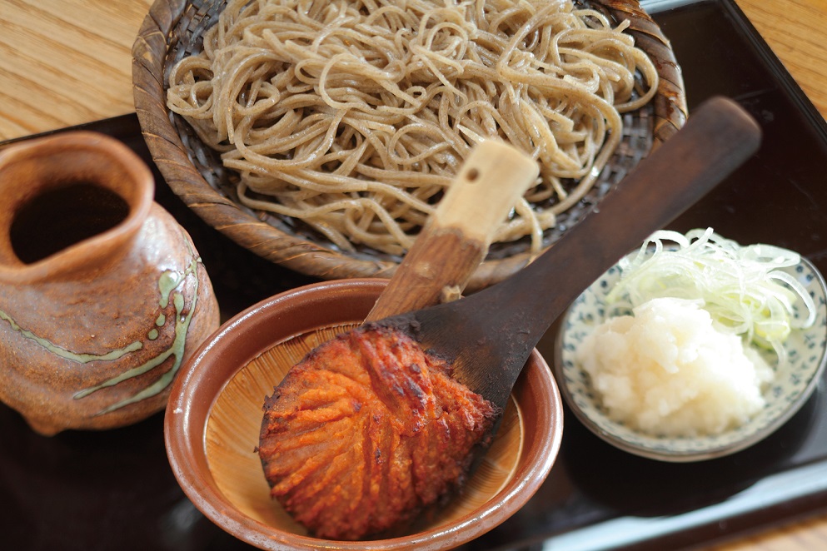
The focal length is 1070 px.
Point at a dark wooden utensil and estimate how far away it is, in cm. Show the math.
Location: (583, 254)
Edges: (446, 357), (749, 117)
Size in the image = sqrt((749 - 446)**2 + (357 - 117)**2) = 387 px
Real size ~ 12.8 cm
Distance = focal length * real size / size in the image = 1070 * 12.8 / 387 = 35.4 cm
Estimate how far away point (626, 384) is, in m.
0.420
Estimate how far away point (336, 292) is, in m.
0.393
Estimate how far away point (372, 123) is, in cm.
50.7
